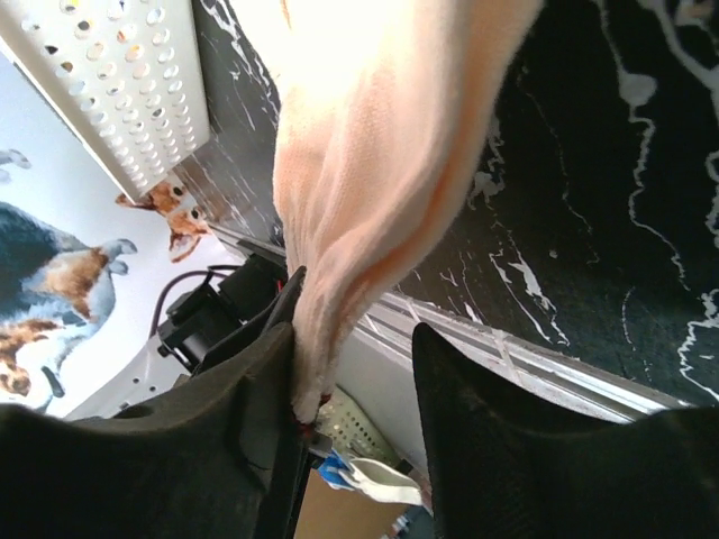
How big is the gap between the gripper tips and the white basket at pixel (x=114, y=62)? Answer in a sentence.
Measured at the fingertips, my distance to the white basket at pixel (x=114, y=62) is 0.175 m.
